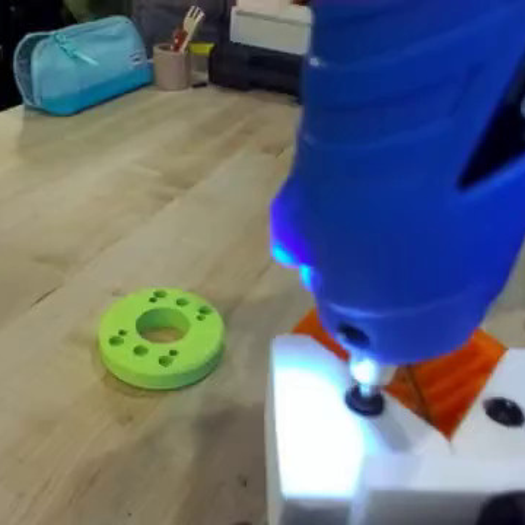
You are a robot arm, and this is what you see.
Operator: For my lab report, what is the width of the green disc located at x=153, y=365? No need to be exact.
Robot: 85 millimeters
Operator: What's the camera's distance to the green disc located at x=153, y=365? No need to be exact.
Robot: 350 millimeters
